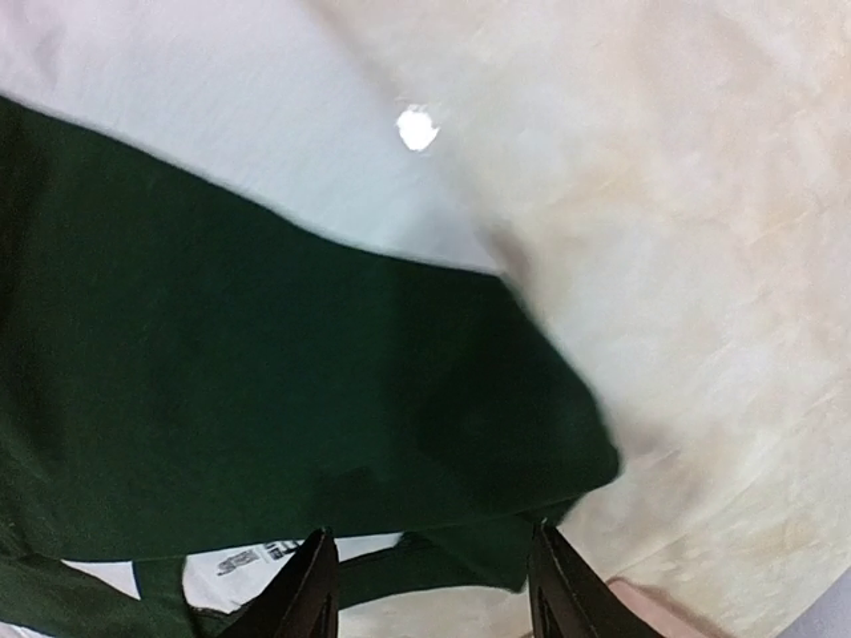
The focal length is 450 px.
Relative to the end effector, the green cloth at (226, 378) falls on the left.
In the gripper frame, the vertical correction needed to align with the green cloth at (226, 378) is 13 mm up.
The range from the camera to the green cloth at (226, 378) is 135 mm.
